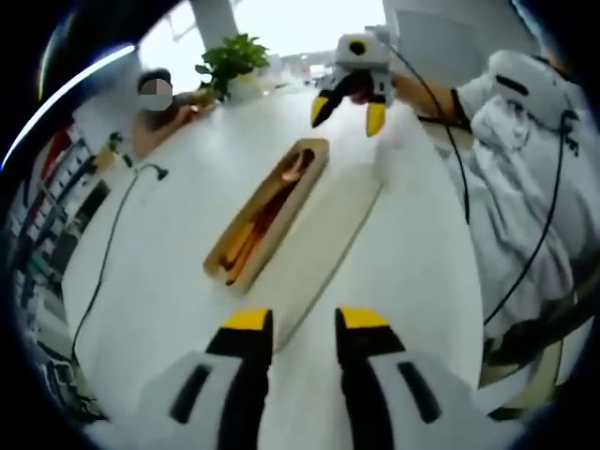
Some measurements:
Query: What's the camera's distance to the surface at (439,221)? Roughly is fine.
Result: About 17cm
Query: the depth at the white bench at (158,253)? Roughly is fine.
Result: About 23cm
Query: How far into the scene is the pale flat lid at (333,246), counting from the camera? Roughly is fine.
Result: About 18cm
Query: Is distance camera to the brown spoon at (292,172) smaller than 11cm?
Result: No
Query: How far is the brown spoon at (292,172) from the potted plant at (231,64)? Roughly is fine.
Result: About 85cm
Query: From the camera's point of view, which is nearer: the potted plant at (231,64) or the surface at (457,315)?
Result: The surface at (457,315)
